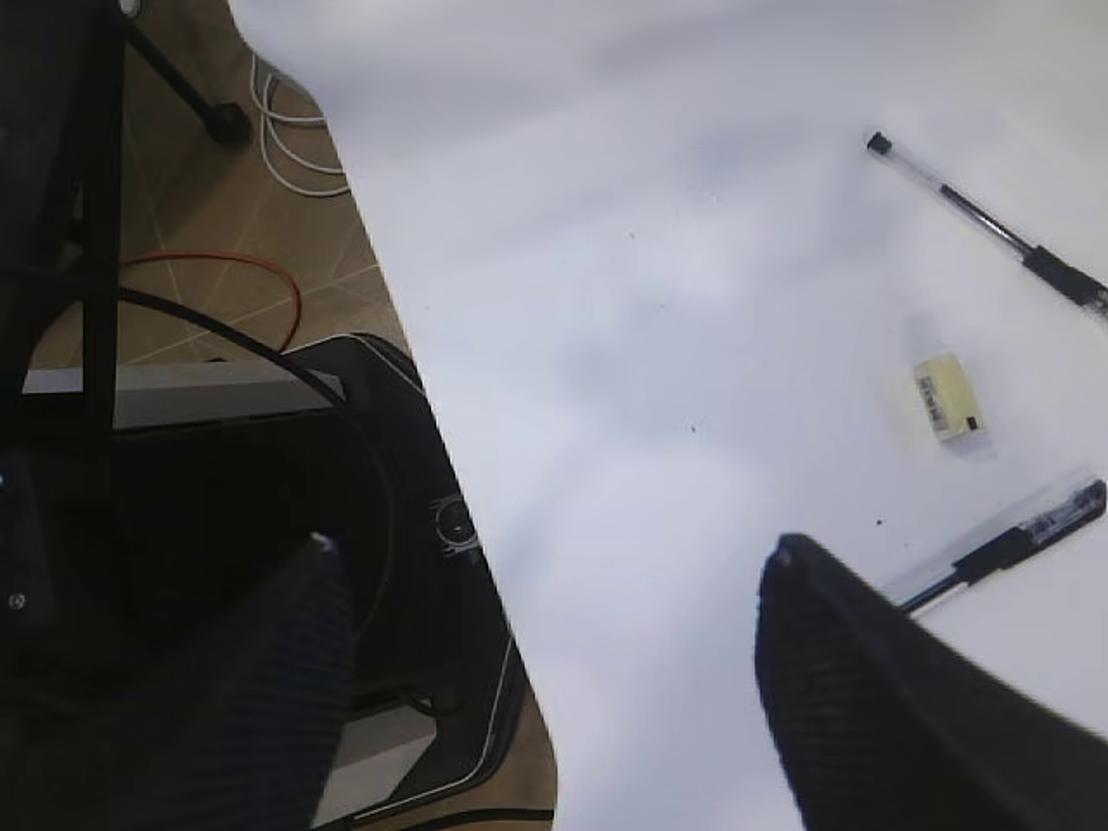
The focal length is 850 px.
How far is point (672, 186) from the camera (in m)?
0.389
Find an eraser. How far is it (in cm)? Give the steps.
Position in the image: (949, 397)
Edges: (933, 359), (963, 436)
Apparent span = sqrt((963 - 933)**2 + (436 - 359)**2) = 83 px
Real span ~ 3.3 cm
Depth = focal length * real span / apparent span = 850 * 3.3 / 83 = 33.8 cm
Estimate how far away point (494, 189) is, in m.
0.396
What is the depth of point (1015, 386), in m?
0.358
